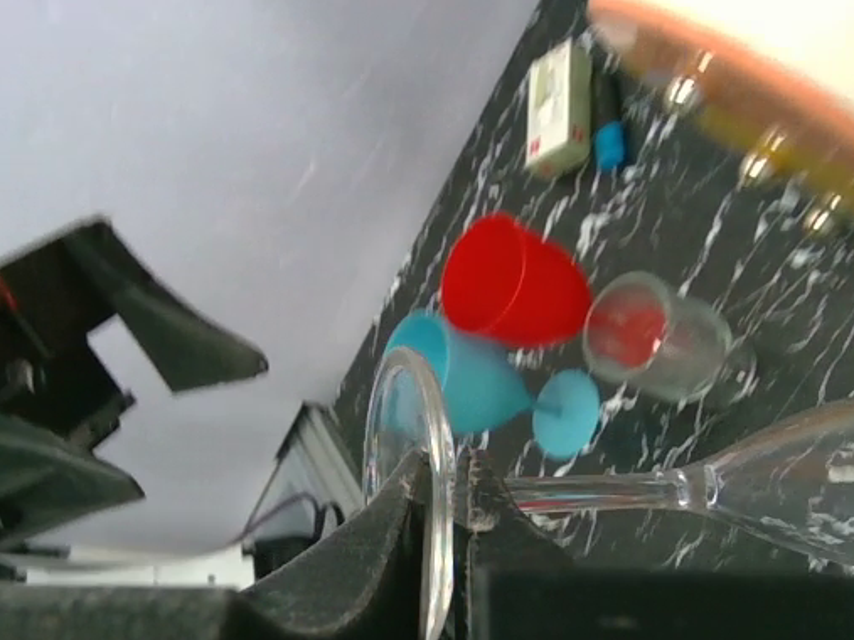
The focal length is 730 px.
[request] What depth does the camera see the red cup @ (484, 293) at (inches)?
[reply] 20.9 inches
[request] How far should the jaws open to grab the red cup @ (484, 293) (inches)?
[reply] 2.9 inches
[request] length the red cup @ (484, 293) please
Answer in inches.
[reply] 4.2 inches
